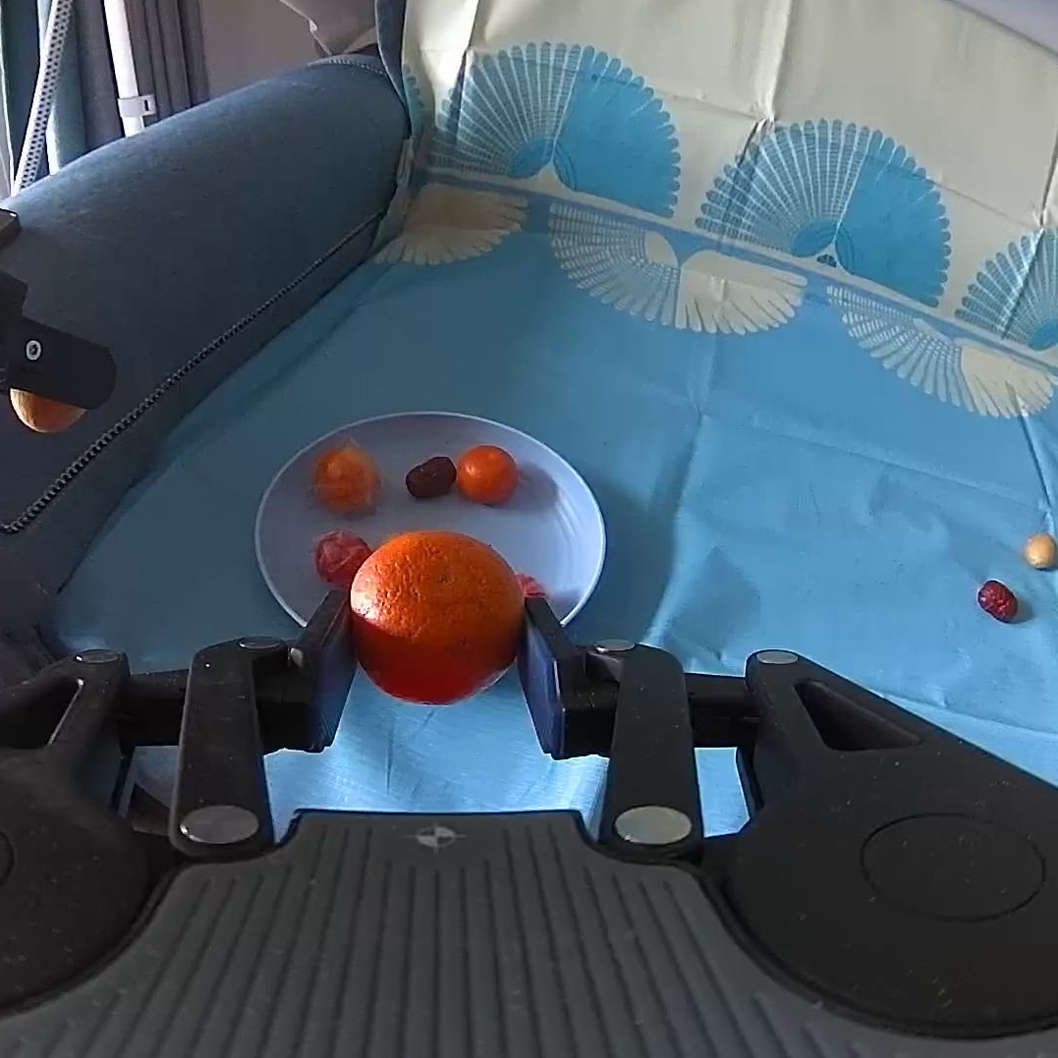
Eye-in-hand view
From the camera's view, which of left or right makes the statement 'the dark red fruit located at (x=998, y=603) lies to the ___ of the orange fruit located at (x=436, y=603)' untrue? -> left
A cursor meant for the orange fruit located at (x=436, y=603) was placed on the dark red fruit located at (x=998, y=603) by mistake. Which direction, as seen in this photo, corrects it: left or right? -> left
